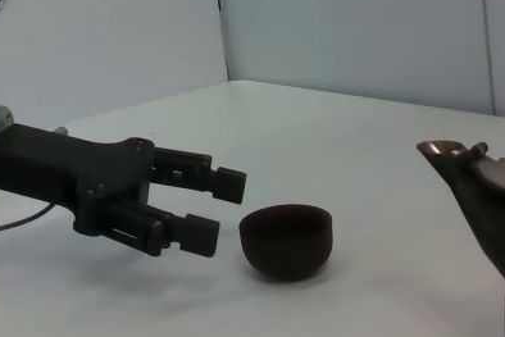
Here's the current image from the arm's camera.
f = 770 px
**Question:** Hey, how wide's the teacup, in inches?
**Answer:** About 1.9 in.

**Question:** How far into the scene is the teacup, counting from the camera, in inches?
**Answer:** About 16.7 in.

